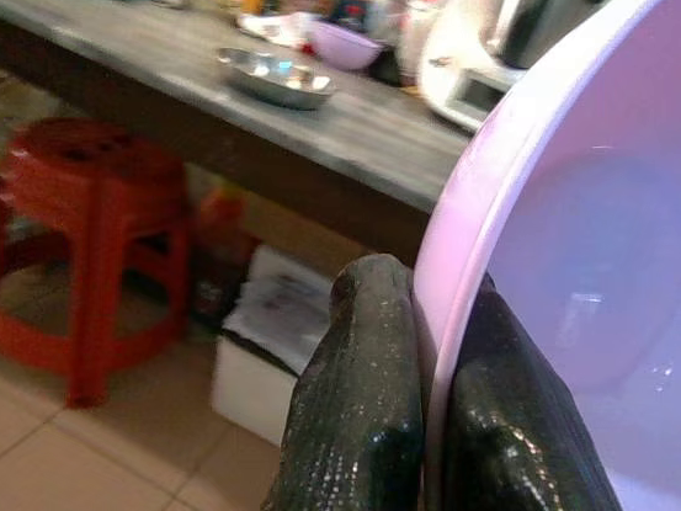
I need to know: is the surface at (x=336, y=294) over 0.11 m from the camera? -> no
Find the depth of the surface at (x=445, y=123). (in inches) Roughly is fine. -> The depth is 33 in.
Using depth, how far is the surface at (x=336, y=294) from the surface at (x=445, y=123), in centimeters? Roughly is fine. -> It's about 82 cm.
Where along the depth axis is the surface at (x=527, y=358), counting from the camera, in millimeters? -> Its depth is about 62 mm.
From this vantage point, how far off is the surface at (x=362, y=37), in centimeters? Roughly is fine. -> The depth is 109 cm.
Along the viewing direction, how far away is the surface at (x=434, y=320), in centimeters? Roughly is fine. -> Roughly 7 cm from the viewpoint.
